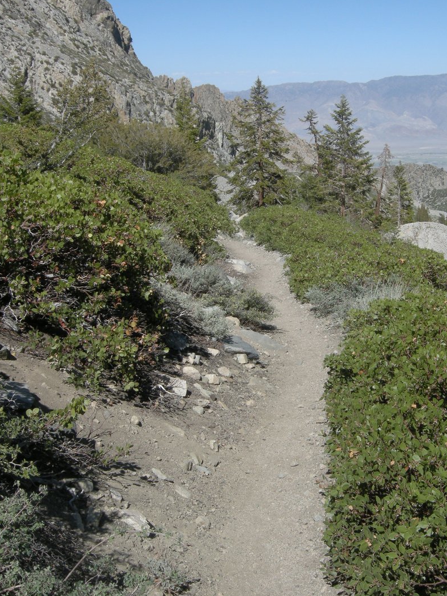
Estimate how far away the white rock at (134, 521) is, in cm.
354.1
